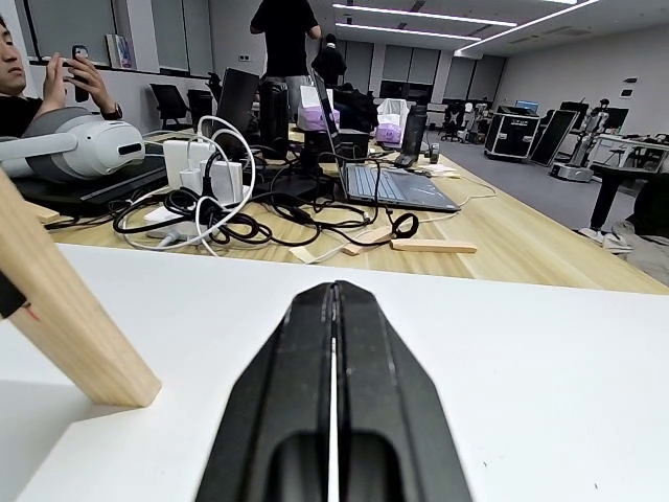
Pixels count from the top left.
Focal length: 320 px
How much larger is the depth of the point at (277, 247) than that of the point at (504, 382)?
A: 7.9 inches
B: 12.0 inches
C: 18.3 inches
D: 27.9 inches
A: 7.9 inches
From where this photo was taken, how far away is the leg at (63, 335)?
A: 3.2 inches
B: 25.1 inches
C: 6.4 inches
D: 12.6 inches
C: 6.4 inches
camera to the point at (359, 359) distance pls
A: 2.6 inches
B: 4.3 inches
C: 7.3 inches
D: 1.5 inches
A: 2.6 inches
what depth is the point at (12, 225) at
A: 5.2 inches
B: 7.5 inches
A: 5.2 inches
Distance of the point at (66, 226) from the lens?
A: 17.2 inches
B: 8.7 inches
A: 17.2 inches
